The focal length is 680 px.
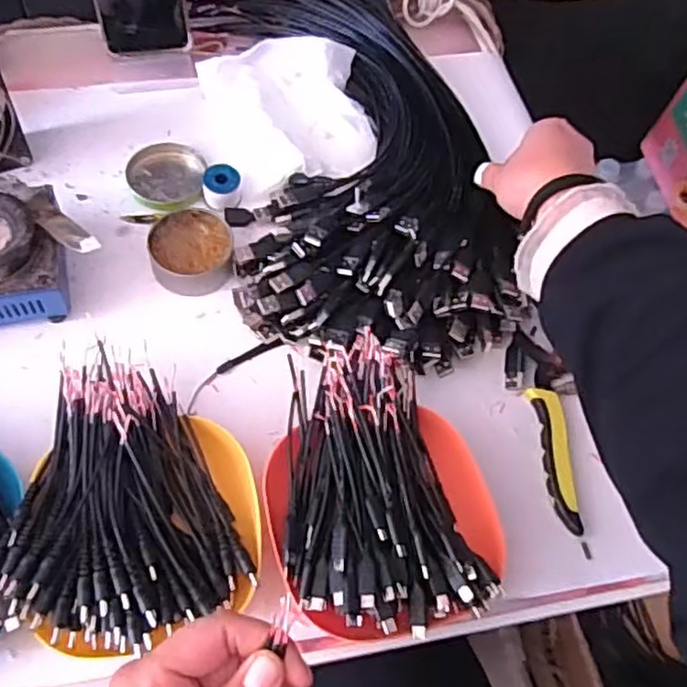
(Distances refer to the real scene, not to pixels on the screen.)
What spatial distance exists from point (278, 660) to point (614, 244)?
0.28 metres

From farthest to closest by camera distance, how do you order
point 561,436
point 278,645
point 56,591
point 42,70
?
1. point 42,70
2. point 561,436
3. point 56,591
4. point 278,645

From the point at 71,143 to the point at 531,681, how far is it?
0.66 meters

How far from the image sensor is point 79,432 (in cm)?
40.2

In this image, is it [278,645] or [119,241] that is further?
[119,241]

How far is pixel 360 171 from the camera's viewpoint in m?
0.57

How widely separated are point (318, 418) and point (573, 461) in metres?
0.18

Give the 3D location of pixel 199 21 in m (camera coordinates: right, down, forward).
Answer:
(-0.139, -0.307, 0.650)

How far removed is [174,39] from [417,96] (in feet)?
0.73

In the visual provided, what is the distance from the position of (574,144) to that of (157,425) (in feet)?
1.12

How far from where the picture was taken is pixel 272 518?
0.41 m

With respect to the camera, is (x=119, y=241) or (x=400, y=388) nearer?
(x=400, y=388)

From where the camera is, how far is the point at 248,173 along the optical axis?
561 millimetres

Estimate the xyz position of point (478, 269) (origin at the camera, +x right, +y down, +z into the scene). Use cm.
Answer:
(9.5, -5.3, 50.1)

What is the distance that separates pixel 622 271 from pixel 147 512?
0.978 feet

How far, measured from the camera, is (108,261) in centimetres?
52.0

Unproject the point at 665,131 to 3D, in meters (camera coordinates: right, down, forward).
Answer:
(0.435, -0.287, 0.976)

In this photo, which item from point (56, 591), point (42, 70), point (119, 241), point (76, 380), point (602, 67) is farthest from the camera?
point (602, 67)

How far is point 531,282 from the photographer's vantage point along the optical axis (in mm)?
447

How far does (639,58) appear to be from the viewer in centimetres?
86.3

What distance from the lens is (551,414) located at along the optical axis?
0.49 metres

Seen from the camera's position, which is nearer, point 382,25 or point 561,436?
point 561,436

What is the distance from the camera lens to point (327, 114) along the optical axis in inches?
23.20
